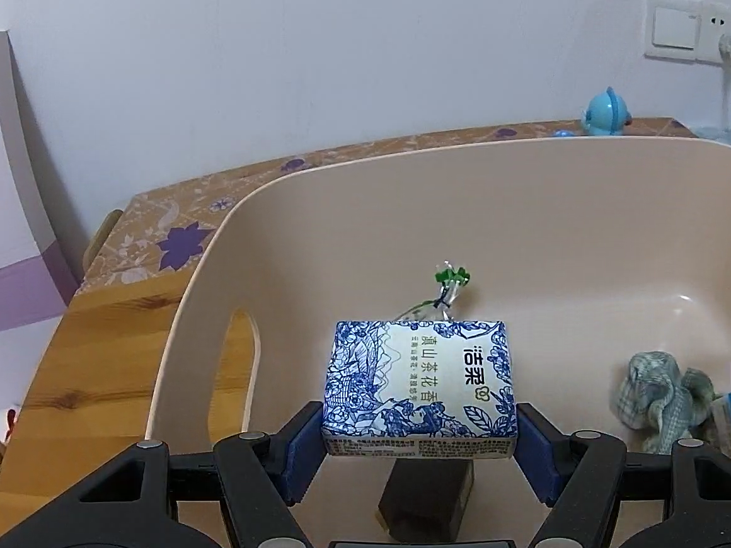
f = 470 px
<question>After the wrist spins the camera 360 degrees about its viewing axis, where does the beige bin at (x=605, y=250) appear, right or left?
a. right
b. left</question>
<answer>a. right</answer>
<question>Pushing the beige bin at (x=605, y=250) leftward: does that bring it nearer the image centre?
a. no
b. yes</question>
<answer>b. yes</answer>
